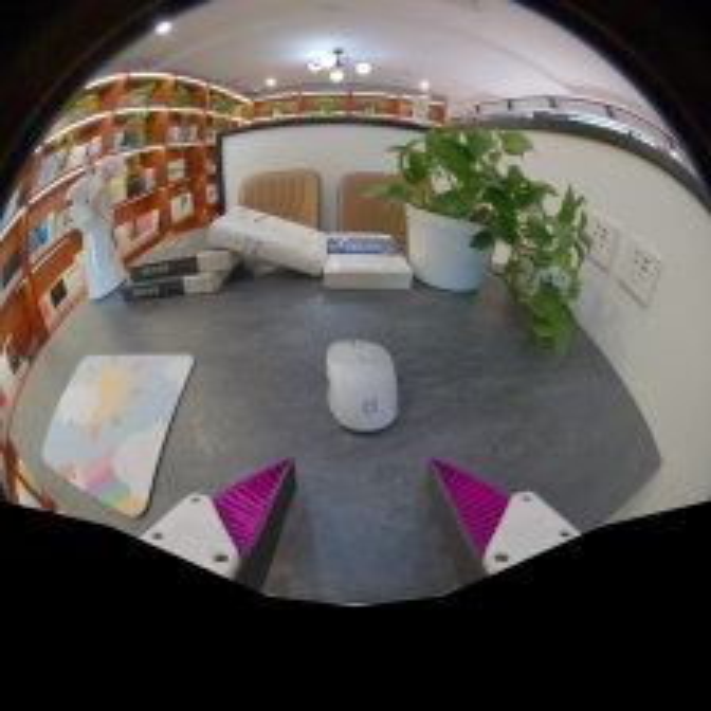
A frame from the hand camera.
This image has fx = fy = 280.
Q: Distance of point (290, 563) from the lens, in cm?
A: Maybe 14.4 cm.
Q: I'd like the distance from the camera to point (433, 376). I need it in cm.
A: About 29.1 cm.
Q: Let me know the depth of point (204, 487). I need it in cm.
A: Point (204, 487) sits about 18.1 cm away.
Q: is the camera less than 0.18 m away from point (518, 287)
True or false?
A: false
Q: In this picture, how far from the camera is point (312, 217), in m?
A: 1.173 m or so.
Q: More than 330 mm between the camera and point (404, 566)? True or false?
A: false
